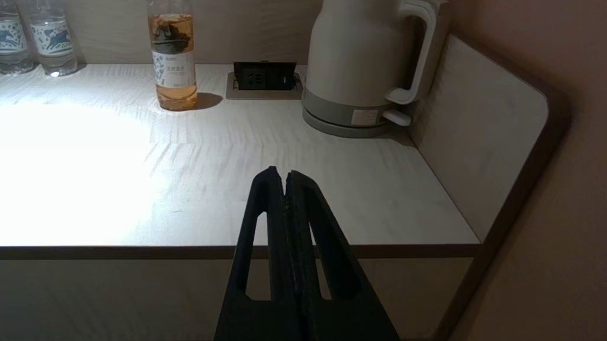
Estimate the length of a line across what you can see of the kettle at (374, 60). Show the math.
Real size ≈ 16.9 cm
Edge pixels: (309, 45), (433, 74)
Size in pixels = √((433 − 309)² + (74 − 45)²) = 127 px
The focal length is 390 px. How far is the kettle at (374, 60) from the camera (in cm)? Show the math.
Depth = focal length × real size ÷ size in pixels = 390 × 16.9 ÷ 127 = 51.9 cm
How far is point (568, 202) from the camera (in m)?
0.318
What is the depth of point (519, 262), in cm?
37.7
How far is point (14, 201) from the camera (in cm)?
42.9
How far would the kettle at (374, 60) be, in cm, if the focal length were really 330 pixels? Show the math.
Depth = focal length × real size ÷ size in pixels = 330 × 16.9 ÷ 127 = 43.9 cm
